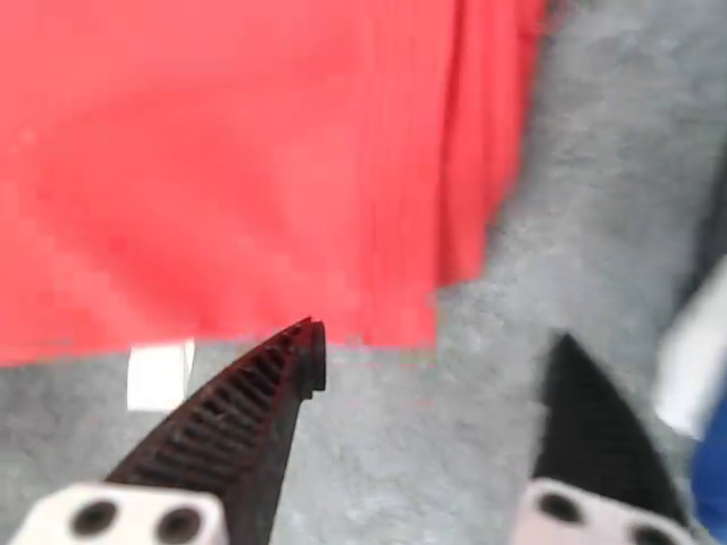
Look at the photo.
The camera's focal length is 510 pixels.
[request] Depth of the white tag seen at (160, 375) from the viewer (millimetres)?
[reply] about 182 mm
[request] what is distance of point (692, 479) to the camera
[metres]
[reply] about 0.119 m
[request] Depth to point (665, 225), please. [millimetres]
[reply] about 148 mm
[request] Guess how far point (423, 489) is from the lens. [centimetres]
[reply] about 19.7 cm
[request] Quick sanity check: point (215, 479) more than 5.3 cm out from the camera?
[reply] yes
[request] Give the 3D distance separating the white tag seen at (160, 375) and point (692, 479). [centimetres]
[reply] about 16.0 cm
